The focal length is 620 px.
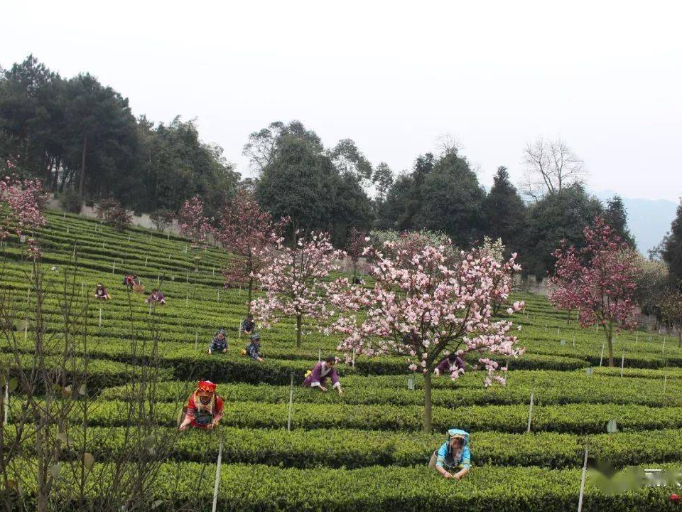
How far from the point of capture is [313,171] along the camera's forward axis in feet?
170

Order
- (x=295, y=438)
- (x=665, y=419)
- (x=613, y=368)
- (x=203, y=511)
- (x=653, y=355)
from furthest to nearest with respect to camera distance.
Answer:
1. (x=653, y=355)
2. (x=613, y=368)
3. (x=665, y=419)
4. (x=295, y=438)
5. (x=203, y=511)

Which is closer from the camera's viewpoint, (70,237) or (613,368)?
(613,368)

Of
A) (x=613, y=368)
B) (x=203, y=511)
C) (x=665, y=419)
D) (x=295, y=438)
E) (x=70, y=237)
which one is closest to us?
(x=203, y=511)

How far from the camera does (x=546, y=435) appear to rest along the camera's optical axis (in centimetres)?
1216

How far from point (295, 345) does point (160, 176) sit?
4336cm

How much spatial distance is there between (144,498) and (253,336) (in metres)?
12.6

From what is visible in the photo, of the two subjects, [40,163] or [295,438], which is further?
[40,163]

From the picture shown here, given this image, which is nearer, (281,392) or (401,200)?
(281,392)

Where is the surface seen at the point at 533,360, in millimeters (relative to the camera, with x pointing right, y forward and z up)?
(6836, 21859, -3713)

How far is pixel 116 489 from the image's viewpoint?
13.3ft

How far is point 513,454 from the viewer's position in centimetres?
1089

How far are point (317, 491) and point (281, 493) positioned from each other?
1.68 ft

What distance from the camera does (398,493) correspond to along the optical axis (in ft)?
28.4

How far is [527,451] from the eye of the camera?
11032 millimetres

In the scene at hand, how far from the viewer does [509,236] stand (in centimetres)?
6077

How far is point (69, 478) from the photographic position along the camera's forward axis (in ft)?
19.7

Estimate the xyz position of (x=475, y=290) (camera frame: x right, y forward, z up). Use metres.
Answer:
(2.61, 11.96, -0.67)

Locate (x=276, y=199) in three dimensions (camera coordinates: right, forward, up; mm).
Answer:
(-5333, 51200, 4686)

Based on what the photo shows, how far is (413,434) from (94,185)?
56391mm

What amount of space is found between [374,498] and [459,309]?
5.44 meters

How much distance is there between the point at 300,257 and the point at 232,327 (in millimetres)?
3767

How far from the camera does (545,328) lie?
112 ft
